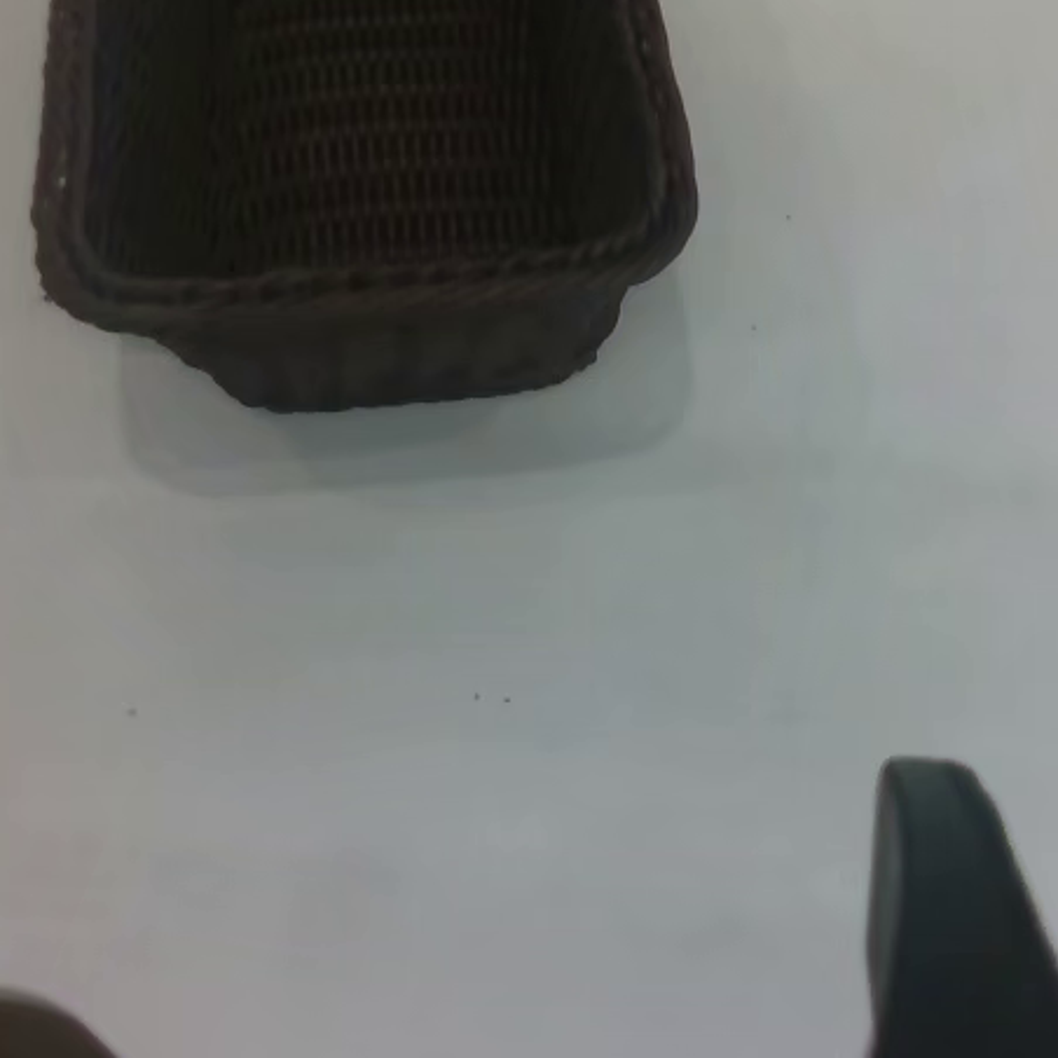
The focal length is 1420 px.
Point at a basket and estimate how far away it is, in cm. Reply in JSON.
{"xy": [378, 169], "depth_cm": 55.2}
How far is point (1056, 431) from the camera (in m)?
0.520
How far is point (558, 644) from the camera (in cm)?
46.9
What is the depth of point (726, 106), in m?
0.597
